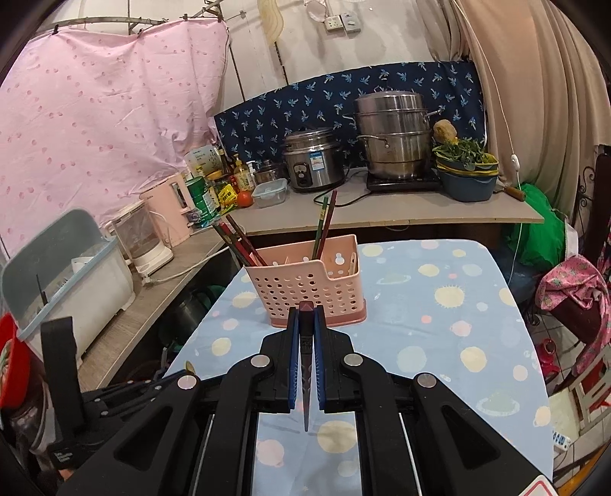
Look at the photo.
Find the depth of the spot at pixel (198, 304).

about 758 mm

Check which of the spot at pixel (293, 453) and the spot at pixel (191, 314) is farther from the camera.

the spot at pixel (191, 314)

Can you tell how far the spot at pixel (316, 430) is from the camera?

about 258 mm

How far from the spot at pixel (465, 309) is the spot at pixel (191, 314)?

about 778 mm

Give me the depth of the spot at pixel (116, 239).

about 474 mm

